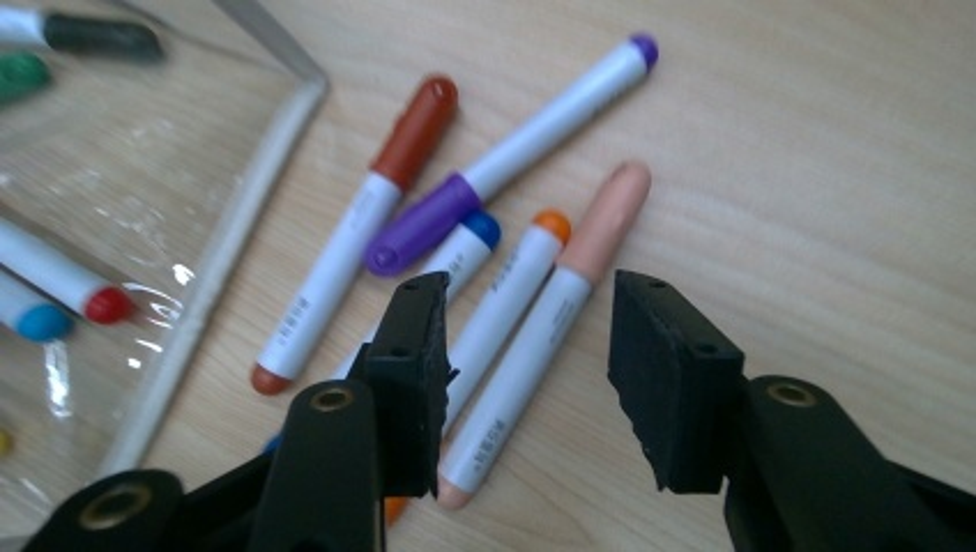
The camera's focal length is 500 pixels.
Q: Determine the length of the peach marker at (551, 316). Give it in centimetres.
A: 13.8
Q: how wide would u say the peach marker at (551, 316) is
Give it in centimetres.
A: 1.3
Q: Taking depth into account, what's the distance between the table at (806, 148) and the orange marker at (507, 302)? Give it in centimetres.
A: 12.7
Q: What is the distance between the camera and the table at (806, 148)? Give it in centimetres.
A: 18.6
